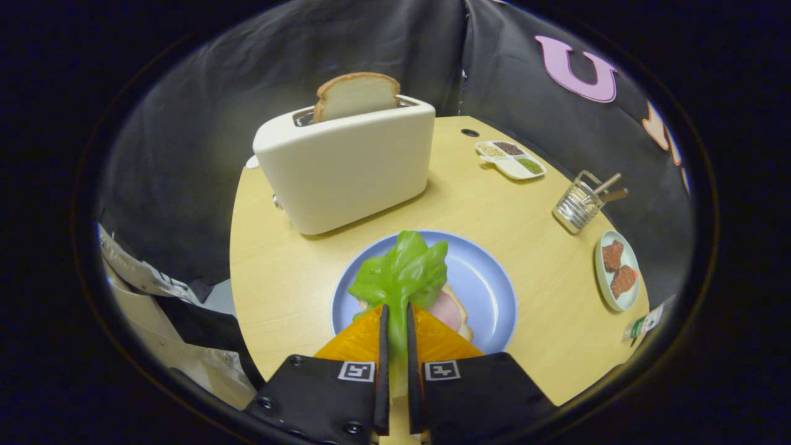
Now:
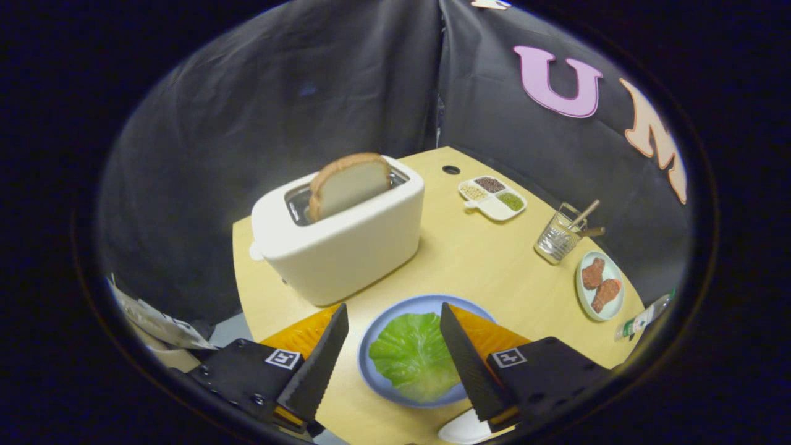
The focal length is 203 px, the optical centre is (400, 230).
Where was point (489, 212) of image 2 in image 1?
[506, 169]
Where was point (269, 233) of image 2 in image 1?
[267, 136]
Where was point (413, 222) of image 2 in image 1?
[421, 150]
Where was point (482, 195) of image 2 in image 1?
[500, 155]
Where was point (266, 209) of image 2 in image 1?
[272, 123]
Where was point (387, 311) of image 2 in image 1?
[381, 242]
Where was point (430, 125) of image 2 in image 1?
[452, 97]
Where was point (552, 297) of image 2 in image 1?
[571, 265]
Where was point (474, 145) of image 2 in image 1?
[496, 117]
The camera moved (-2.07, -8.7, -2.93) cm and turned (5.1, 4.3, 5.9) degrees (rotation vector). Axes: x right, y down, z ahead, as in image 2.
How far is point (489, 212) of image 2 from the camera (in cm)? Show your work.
Same point in image 1: (506, 169)
Lens distortion: too large to triangulate
Depth by eye ≈ 42.8 cm
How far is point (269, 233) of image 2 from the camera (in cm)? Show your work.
Same point in image 1: (267, 136)
Lens distortion: too large to triangulate
Depth by eye ≈ 17.6 cm
